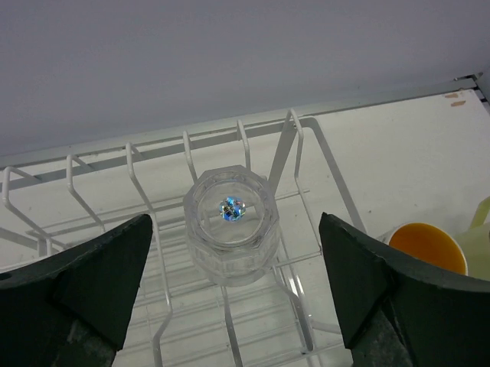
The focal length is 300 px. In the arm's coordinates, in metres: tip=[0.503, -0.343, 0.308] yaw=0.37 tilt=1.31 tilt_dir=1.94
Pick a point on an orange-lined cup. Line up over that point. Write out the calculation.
Orange-lined cup: pixel (428, 246)
Going straight down, the gripper lands at: (233, 235)
Offset right in the picture ≈ 0.220 m
Offset up in the picture ≈ 0.044 m (measured in the arm's xy plane; from this camera angle, the point appears below the landing spot)
Picture right, in the arm's axes = (cos(yaw), sin(yaw)) = (cos(0.37), sin(0.37)) = (0.932, 0.362)
Picture up, in the arm's axes = (-sin(yaw), cos(yaw)) = (-0.362, 0.932)
Move = offset right · picture right + offset up · picture up = 0.220 · (0.932, 0.362) + 0.044 · (-0.362, 0.932) = (0.189, 0.121) m
New position = tip + move = (0.503, -0.343) + (0.189, 0.121) = (0.692, -0.222) m
Distance to move = √(0.189² + 0.121²) = 0.224 m
Lined up to begin with (within 0.02 m)? 0.224 ≥ 0.02, so no
